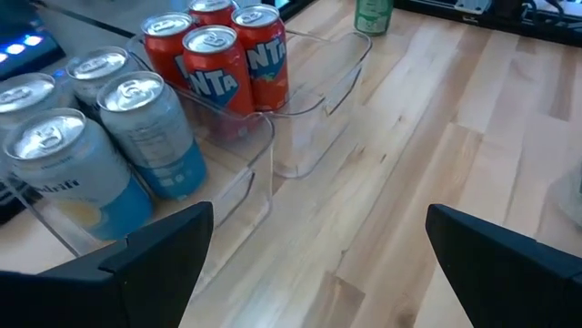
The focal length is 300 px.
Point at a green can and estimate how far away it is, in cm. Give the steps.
Location: (366, 24)
Edge pixels: (355, 17), (389, 17)
Span in pixels = 389 − 355 = 34 px
True span ≈ 6.2 cm
Distance from the camera = focal length × true span ÷ span in pixels = 300 × 6.2 ÷ 34 = 54.7 cm
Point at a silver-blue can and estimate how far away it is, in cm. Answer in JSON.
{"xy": [144, 119], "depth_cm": 24.6}
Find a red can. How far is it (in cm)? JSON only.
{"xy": [257, 23], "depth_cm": 32.4}
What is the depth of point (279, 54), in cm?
35.1
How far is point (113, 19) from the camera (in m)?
2.831
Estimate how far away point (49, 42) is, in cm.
235.7
